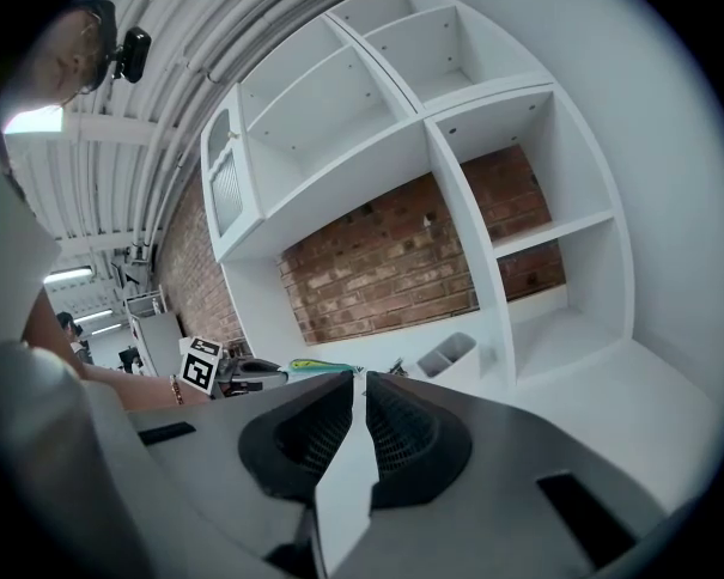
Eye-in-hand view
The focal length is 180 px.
Prompt: how far is the point at (395, 207) from the point at (412, 152) in real life
Round it. Reply in plain English.
Response: ~10 inches

Prompt: how far apart the point at (469, 317) and the point at (292, 372)
Round it. Reply in plain English.
Response: roughly 18 inches

Prompt: Does the point at (451, 364) lie beyond 9.9 inches of the camera?
Response: Yes.

Prompt: Let me know the depth of the point at (210, 238). Round it. Reply in plain English.
Response: 43 inches from the camera.

Prompt: Does the camera see the point at (241, 270) from a shorter distance than the point at (292, 372)?
Response: No.

Prompt: Please tell me the depth of the point at (412, 152) as seen from the camera. Round it. Reply in plain English.
Response: The depth is 13 inches.

